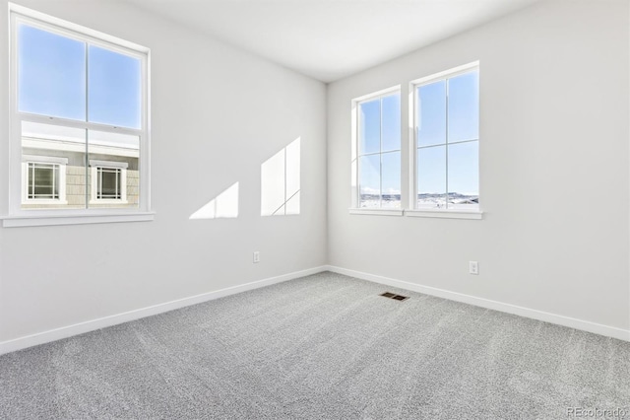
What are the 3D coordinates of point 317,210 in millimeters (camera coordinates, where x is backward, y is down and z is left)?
(-4422, 7, -35)

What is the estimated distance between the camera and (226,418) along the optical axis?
1504 mm

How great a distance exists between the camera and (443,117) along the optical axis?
3.38 meters

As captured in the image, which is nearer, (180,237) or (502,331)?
(502,331)

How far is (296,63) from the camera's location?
3826mm

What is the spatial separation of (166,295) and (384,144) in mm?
2978

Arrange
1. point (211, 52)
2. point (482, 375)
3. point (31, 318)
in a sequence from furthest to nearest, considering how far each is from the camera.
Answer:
point (211, 52) → point (31, 318) → point (482, 375)

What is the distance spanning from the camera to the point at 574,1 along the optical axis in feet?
8.13

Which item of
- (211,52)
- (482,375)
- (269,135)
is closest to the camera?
(482,375)

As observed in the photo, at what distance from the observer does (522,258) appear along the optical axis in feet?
9.15

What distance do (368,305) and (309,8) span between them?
9.17ft

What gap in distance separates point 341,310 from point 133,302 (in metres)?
1.87

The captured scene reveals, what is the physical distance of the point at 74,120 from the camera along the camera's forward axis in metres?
2.48

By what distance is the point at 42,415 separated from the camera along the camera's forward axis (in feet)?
5.00

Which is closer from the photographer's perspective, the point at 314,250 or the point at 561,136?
the point at 561,136

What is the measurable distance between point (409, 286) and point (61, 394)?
123 inches

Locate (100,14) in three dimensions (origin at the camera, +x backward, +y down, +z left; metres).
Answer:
(-2.51, -1.58, 1.73)

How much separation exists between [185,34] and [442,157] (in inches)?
114

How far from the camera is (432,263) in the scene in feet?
11.1

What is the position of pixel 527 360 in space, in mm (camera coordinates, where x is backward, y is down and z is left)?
(-2025, 979, -1384)

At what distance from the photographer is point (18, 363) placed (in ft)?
6.56

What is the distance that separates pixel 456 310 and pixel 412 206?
1206 millimetres

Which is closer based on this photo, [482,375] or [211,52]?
[482,375]
